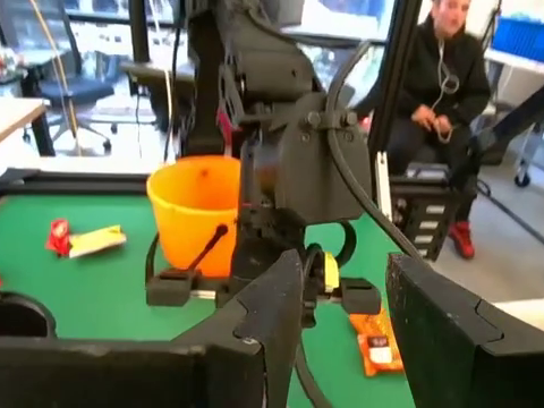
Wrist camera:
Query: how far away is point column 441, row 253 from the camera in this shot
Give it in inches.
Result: Around 82.0 in.
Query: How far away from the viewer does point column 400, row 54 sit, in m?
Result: Around 0.641 m.
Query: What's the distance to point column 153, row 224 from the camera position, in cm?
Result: Around 66.8 cm.
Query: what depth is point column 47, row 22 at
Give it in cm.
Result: Around 278.7 cm.
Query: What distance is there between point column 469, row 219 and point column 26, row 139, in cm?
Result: Around 310.2 cm.
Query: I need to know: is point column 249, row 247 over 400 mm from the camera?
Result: No.
